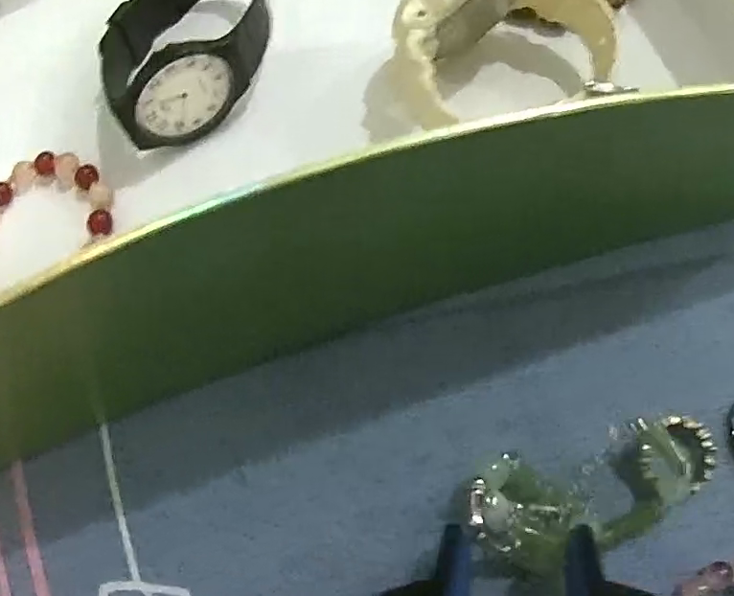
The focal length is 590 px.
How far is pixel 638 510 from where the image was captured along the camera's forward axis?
0.128 m

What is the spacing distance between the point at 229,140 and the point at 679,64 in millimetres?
151

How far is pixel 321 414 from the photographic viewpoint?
14.1 centimetres

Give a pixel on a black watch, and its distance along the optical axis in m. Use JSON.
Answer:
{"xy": [184, 57], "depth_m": 0.144}

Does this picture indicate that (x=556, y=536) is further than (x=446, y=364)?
No

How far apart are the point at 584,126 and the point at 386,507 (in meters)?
0.094

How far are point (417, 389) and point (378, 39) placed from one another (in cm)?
11.4

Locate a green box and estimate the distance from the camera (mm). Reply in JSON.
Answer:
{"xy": [342, 283], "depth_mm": 118}

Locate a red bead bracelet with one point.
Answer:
(35,216)

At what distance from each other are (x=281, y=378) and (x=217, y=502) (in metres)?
0.034

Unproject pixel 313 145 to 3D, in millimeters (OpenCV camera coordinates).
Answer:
(-17, -44, 167)

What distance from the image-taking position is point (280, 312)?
0.122m

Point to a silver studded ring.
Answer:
[673, 446]

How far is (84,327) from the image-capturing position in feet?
0.308

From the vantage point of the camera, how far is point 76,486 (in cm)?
13.8

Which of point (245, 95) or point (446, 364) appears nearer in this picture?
point (446, 364)

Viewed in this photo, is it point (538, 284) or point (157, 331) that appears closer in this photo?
point (157, 331)

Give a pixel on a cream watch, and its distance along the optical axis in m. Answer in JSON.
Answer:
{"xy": [505, 34], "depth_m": 0.181}

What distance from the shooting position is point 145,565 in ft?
0.428

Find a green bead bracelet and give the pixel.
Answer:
(524, 517)

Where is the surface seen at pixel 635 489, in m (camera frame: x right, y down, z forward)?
(0.066, 0.047, 0.130)

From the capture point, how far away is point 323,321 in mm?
135

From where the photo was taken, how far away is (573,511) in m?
0.124
